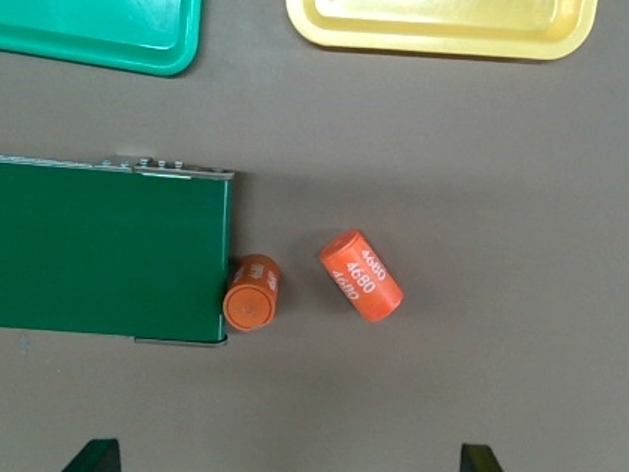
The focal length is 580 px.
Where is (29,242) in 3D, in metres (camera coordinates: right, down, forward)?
(-0.243, 0.006, 0.500)

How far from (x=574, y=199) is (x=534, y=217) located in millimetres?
42

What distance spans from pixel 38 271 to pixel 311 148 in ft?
0.870

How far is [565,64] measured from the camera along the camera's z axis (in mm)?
524

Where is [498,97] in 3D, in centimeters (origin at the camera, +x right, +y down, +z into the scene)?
(17.1, -12.8, 53.2)

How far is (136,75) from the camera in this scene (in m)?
0.529

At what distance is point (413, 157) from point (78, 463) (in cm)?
45.8

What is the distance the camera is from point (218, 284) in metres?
0.514

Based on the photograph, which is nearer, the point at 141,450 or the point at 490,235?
the point at 490,235

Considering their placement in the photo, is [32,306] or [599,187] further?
[599,187]

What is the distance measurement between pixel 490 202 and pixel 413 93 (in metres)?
0.130

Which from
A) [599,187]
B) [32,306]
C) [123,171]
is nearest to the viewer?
[123,171]

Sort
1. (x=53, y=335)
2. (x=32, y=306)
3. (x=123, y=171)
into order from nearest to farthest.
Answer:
(x=123, y=171)
(x=32, y=306)
(x=53, y=335)

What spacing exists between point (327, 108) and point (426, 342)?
0.260 meters

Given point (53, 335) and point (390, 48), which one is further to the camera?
point (53, 335)

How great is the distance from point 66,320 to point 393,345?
1.040ft

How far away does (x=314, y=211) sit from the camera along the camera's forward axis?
0.564m

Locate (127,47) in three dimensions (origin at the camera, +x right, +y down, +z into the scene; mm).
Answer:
(-165, -167, 518)

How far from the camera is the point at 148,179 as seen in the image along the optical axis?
486 millimetres

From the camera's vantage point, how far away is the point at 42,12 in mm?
515

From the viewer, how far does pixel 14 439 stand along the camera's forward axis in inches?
24.91

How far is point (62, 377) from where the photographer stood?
0.612m

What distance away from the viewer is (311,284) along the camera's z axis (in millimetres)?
584
